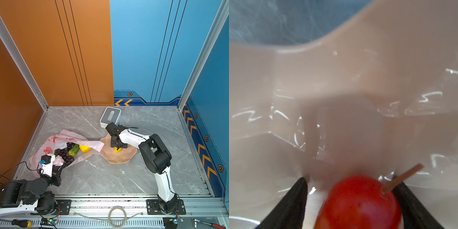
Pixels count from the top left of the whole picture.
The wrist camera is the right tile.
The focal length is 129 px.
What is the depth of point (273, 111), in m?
0.073
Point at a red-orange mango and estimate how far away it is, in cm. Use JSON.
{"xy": [360, 204], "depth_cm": 7.4}
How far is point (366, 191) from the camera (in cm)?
7.9
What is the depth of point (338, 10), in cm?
9.0
